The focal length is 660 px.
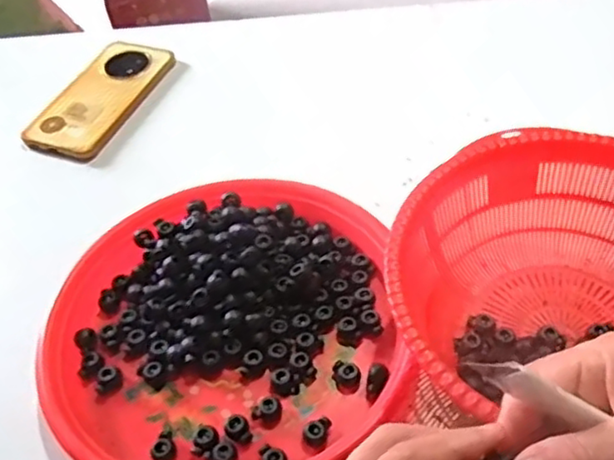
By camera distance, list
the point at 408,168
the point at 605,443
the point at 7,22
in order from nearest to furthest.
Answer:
the point at 605,443 < the point at 408,168 < the point at 7,22

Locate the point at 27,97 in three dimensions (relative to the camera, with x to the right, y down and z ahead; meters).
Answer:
(-0.290, -0.137, 0.718)

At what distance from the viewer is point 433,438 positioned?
0.250 meters

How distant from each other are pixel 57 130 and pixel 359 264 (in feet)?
1.015

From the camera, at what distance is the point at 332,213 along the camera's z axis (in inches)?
20.29

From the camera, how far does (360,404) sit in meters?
0.422

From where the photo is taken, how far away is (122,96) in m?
0.644

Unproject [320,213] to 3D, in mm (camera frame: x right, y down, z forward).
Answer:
(11, -13, 519)

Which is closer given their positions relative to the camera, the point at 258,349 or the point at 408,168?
the point at 258,349

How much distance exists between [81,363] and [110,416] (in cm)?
4.3

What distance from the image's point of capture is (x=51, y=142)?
0.600 m

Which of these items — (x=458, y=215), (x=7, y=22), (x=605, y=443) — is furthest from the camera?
(x=7, y=22)

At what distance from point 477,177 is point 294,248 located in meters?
0.143

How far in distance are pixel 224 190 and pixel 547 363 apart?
12.61 inches

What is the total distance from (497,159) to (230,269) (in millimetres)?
200

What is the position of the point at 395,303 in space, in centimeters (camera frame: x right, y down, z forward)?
(5.1, 4.2, 37.5)

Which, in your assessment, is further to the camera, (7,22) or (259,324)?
(7,22)

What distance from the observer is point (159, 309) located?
0.462 metres

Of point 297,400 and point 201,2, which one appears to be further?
point 201,2

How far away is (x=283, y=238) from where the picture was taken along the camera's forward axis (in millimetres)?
508

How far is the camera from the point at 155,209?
1.724 feet

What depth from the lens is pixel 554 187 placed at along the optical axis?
464 millimetres

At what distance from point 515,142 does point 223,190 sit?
226 millimetres
